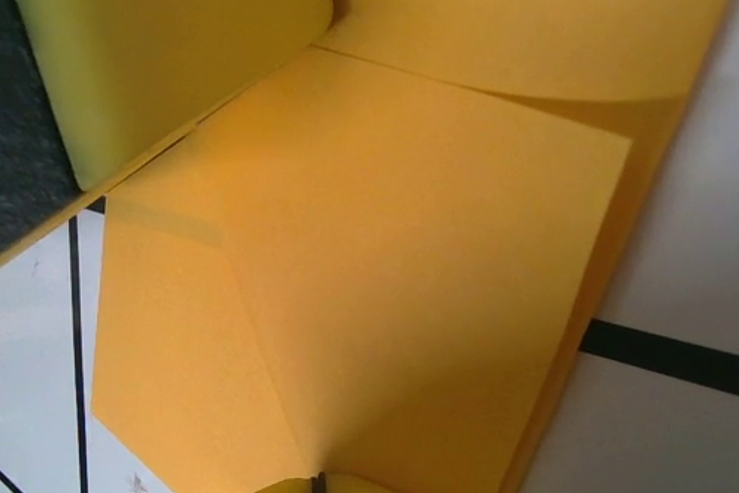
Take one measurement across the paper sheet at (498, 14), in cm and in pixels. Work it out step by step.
True span ~ 4.2 cm
Endpoints: (342, 14), (720, 14)
Apparent span = 720 - 342 = 378 px
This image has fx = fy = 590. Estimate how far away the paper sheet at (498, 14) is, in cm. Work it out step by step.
Distance from the camera = focal length * true span / apparent span = 590 * 4.2 / 378 = 6.6 cm
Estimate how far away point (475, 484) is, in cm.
7.8
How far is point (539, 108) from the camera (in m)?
0.064
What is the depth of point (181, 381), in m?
0.117
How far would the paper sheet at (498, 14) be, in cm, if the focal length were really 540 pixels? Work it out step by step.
Distance from the camera = focal length * true span / apparent span = 540 * 4.2 / 378 = 6.0 cm
